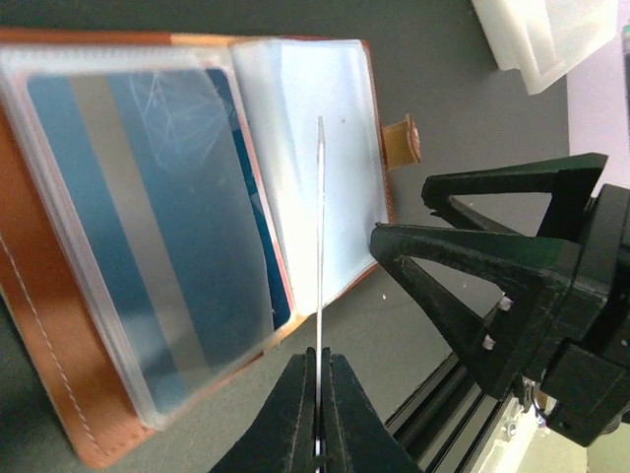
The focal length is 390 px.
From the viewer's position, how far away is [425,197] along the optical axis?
0.692 feet

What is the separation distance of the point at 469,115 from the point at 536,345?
0.673 ft

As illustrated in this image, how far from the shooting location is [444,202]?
8.16 inches

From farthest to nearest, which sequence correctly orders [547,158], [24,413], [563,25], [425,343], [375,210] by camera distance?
1. [547,158]
2. [563,25]
3. [425,343]
4. [375,210]
5. [24,413]

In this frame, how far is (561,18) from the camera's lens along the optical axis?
0.898ft

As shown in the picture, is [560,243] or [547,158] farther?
[547,158]

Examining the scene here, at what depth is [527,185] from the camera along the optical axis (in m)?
0.176

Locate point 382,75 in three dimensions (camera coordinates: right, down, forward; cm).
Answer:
(3.4, -8.4, 19.7)

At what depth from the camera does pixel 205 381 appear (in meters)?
0.112

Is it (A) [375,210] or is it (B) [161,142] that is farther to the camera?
(A) [375,210]

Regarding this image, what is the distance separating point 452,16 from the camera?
25.9 cm

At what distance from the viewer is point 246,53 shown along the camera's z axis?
0.393 feet

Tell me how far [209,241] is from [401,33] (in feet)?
0.558

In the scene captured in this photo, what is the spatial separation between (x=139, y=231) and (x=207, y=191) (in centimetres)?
2.3

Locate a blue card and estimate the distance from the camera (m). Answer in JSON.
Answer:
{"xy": [148, 227], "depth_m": 0.097}

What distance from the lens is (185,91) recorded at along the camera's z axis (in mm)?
105

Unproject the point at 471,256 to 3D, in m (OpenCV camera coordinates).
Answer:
(0.054, 0.006, 0.133)

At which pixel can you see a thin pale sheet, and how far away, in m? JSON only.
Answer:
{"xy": [352, 187], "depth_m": 0.162}

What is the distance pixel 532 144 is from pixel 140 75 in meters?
0.429
